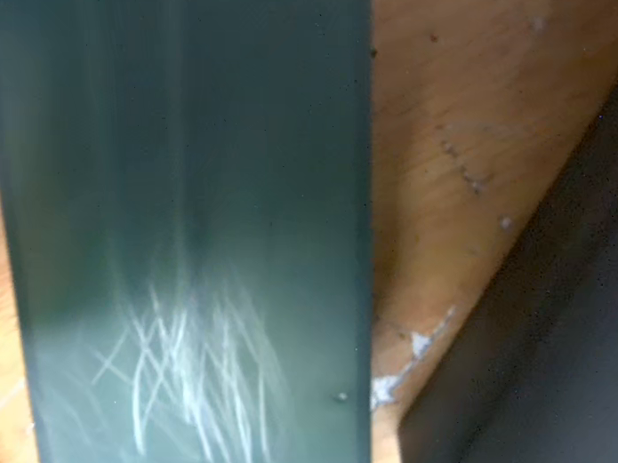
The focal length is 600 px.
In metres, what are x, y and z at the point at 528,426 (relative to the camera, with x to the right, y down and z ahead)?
(0.034, 0.030, 0.117)

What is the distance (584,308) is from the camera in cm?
11.2

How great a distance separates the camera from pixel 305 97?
3.88 inches

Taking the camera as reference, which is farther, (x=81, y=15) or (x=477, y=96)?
(x=477, y=96)

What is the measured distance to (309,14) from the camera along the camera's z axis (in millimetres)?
95

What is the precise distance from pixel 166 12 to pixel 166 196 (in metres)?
0.03

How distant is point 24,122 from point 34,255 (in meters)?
0.02

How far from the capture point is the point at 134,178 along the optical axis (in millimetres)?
100

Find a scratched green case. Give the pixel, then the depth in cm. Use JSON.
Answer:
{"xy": [178, 123], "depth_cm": 9.9}

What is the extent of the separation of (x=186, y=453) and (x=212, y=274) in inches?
1.36

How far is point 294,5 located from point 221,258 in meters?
0.04

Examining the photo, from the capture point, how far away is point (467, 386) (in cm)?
12.3

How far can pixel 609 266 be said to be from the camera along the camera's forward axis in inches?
4.32

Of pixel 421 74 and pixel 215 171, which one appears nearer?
pixel 215 171

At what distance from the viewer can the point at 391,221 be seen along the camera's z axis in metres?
0.13

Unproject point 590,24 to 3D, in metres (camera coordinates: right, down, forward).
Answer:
(0.047, -0.034, 0.121)

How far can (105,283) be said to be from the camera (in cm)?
10.5
